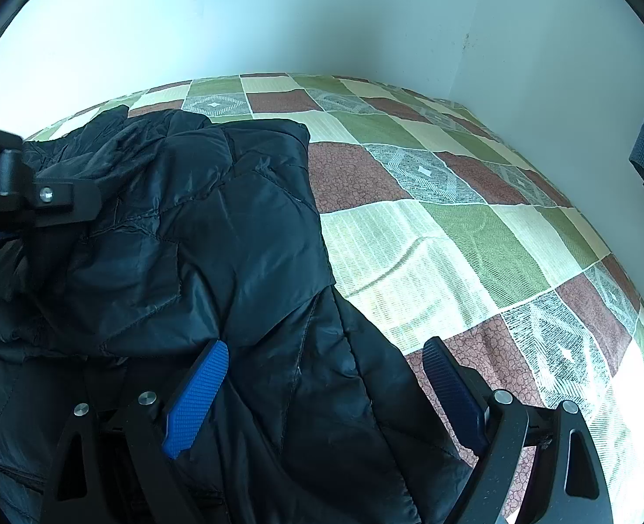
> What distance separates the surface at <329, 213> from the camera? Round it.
Looks like 19 cm.
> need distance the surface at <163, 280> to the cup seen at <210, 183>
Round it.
I don't see any cup in this image.
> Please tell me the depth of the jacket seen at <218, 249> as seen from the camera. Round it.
The depth is 12 cm.
